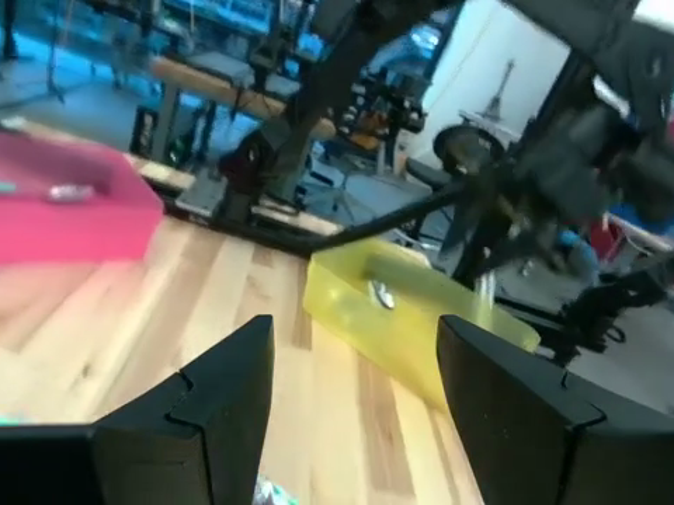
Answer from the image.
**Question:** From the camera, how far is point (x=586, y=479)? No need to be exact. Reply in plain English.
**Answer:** Around 58 millimeters.

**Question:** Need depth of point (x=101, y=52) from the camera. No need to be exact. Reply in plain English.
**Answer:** About 3778 millimeters from the camera.

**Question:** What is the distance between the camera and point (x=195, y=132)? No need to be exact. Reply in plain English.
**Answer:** Depth: 2671 millimeters.

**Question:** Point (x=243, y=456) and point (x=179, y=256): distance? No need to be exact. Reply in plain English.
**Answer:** About 503 millimeters apart.

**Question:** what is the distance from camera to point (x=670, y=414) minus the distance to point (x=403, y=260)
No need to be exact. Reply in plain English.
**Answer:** About 2015 millimeters further away.

